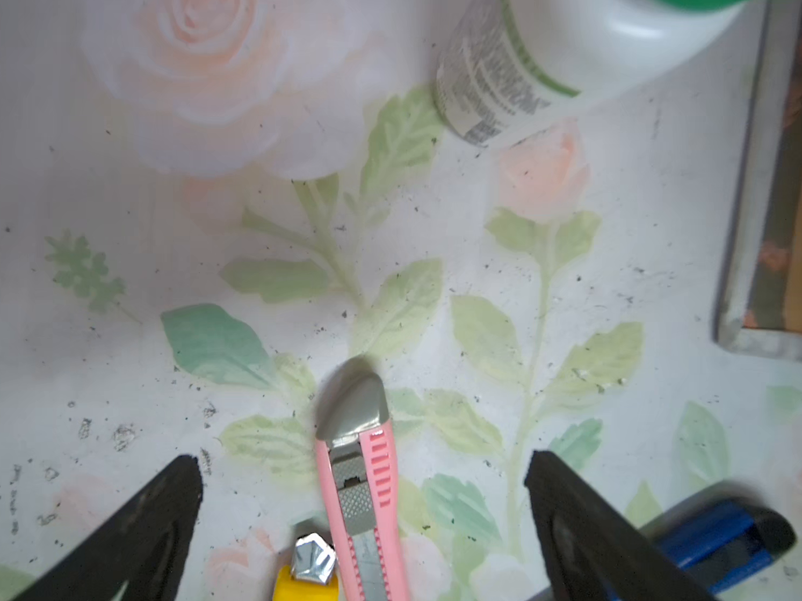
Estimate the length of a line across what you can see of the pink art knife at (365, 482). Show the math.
True size ≈ 3.3 cm
Edge pixels: (321, 488), (397, 479)
Size in pixels = √((397 - 321)² + (488 - 479)²) = 77 px
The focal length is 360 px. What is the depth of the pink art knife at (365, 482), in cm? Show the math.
Depth = focal length · true size / size in pixels = 360 · 3.3 / 77 = 15.4 cm
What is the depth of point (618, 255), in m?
0.166
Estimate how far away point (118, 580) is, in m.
0.065
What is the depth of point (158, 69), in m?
0.142
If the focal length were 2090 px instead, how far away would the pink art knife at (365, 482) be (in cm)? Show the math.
Depth = focal length · true size / size in pixels = 2090 · 3.3 / 77 = 89.6 cm
